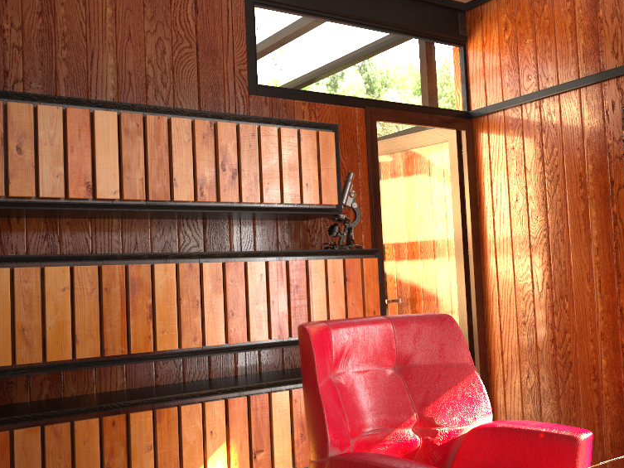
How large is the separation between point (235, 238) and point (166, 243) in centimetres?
31

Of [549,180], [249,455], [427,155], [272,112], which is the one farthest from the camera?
[427,155]

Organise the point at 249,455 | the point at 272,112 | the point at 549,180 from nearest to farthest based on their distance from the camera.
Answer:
the point at 249,455
the point at 272,112
the point at 549,180

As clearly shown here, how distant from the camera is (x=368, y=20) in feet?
12.1

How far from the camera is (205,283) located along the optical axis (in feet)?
9.00

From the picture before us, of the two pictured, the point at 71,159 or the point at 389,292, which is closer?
the point at 71,159

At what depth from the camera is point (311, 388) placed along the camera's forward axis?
1927 mm

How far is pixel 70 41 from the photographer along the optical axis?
9.40 feet

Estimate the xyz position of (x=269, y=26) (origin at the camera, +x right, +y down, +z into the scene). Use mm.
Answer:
(-195, -960, 3401)

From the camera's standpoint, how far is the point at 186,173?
2741 mm

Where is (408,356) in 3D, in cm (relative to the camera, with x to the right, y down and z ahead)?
(30, 38, 225)

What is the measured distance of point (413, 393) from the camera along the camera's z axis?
2210 mm

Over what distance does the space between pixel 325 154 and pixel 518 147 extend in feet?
4.02

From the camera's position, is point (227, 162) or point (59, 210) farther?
point (227, 162)

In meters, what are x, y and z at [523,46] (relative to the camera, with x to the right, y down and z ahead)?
(1.08, -0.96, 3.75)

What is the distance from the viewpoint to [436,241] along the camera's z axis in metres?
4.17

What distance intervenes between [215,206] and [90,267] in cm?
54

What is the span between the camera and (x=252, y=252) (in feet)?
9.47

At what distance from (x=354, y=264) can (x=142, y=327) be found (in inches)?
37.9

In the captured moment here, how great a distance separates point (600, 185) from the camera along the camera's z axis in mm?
3375

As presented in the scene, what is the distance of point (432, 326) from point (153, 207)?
1.11 meters

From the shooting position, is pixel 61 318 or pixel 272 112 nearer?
pixel 61 318

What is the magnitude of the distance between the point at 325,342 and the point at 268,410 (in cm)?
88
